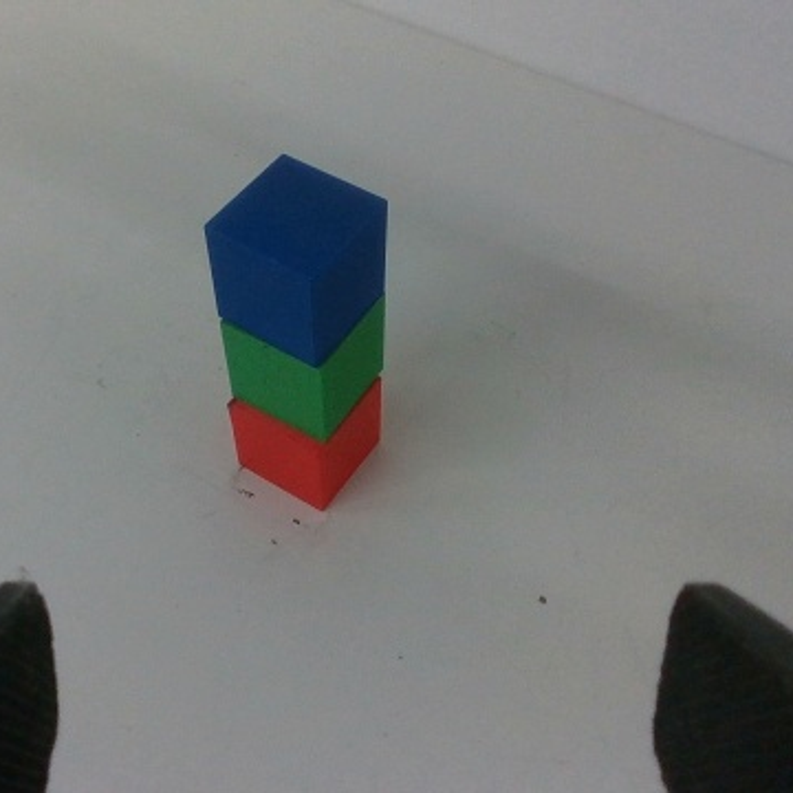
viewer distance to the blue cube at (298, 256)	36 centimeters.
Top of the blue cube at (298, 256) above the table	16 centimeters.
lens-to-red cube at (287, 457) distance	45 centimeters.
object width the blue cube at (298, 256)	7 centimeters.
